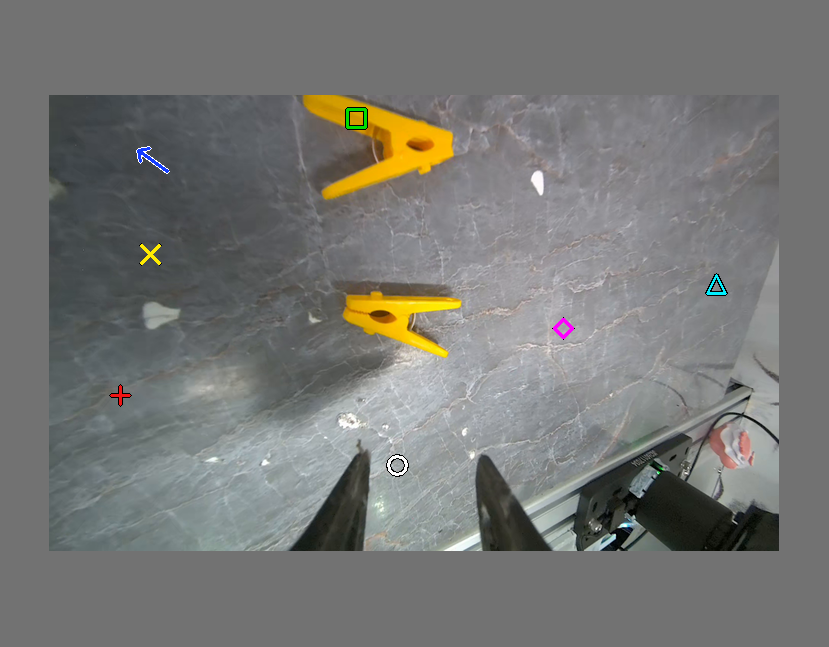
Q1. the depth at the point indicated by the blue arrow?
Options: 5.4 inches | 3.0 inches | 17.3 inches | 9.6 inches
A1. 3.0 inches

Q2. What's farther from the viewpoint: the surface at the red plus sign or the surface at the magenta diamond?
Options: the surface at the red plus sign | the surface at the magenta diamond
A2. the surface at the magenta diamond

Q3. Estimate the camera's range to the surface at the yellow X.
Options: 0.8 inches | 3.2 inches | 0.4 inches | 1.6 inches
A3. 3.2 inches

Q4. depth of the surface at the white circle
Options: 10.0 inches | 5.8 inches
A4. 5.8 inches

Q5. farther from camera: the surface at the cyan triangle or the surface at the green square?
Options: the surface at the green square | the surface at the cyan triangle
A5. the surface at the cyan triangle

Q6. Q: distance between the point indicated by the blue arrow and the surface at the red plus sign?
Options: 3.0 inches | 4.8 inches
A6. 3.0 inches

